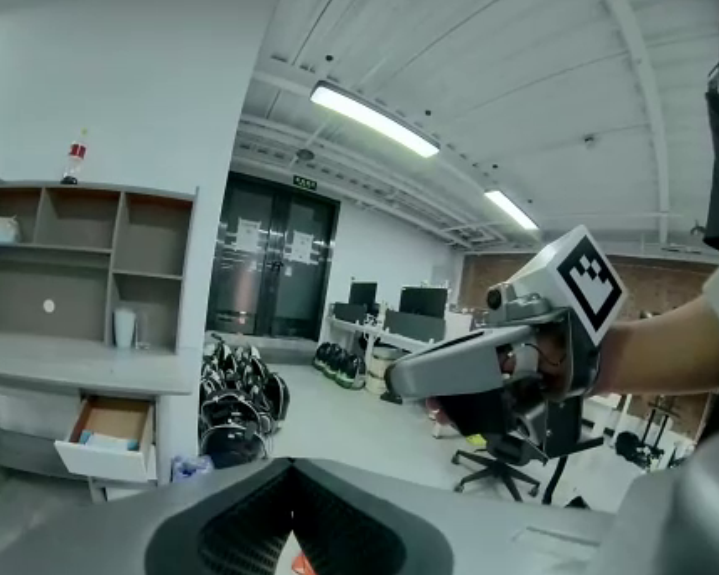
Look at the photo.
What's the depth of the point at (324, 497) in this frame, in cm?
6.9

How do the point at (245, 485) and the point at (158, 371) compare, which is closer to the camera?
point at (245, 485)

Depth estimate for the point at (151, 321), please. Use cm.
75.0

